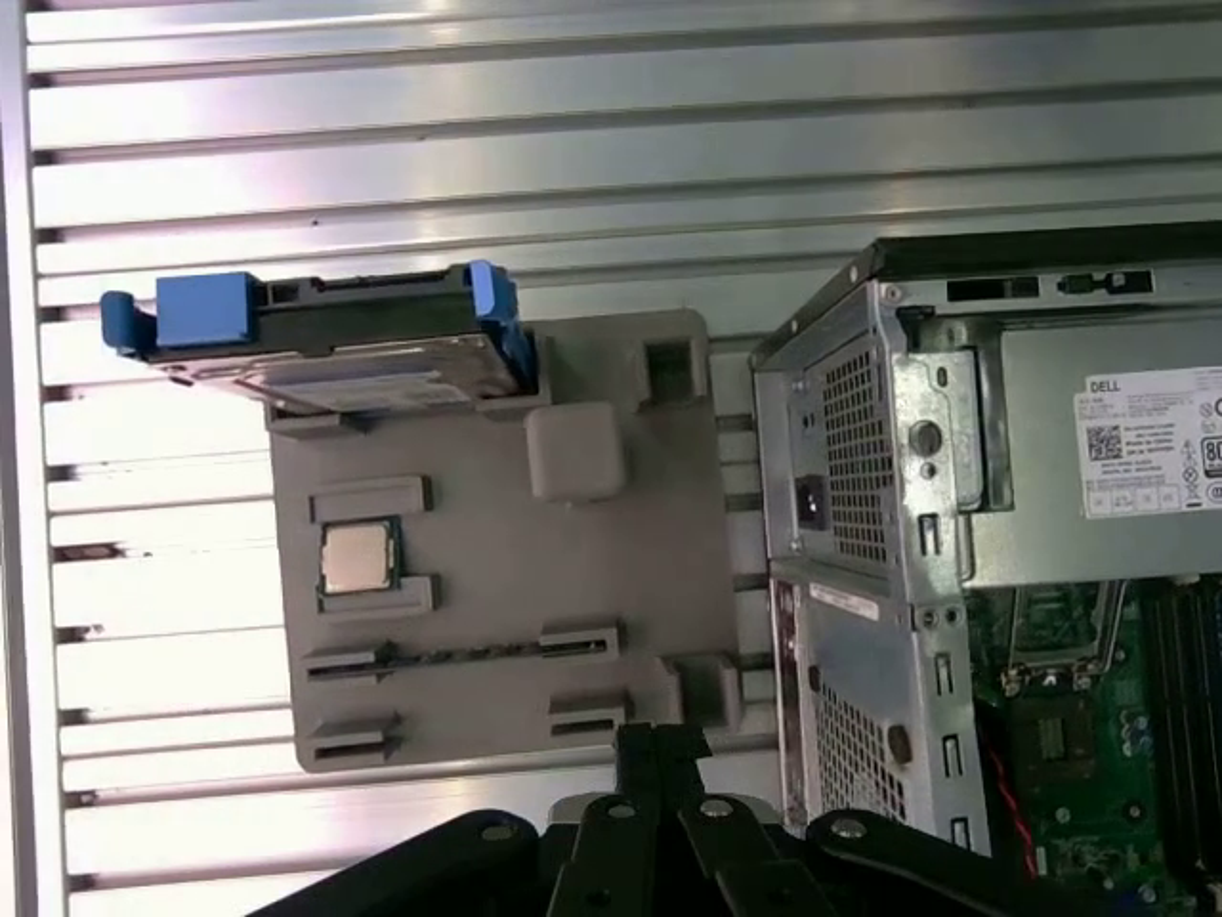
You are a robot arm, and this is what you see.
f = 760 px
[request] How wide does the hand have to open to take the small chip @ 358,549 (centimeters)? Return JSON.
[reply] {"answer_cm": 4}
